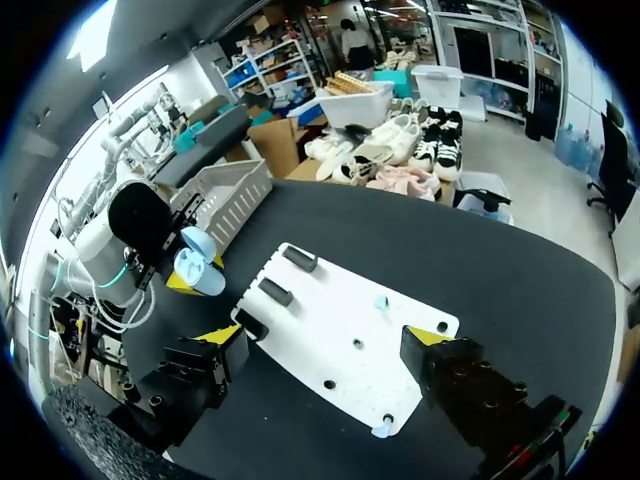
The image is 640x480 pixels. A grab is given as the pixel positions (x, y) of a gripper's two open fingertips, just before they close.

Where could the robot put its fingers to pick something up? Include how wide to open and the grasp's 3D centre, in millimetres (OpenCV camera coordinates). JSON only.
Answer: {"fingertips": [[271, 306], [287, 283]], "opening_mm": 42, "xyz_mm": [-66, 64, 300]}

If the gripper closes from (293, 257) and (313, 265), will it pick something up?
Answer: No

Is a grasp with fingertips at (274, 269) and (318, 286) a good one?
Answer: No

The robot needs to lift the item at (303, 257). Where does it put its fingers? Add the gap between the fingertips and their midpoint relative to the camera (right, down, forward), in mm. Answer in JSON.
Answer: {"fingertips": [[294, 273], [309, 251]], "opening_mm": 42, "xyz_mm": [-33, 17, 319]}

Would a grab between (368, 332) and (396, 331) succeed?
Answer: No

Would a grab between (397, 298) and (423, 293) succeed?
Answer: No

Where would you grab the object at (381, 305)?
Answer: [[368, 308], [395, 306]]

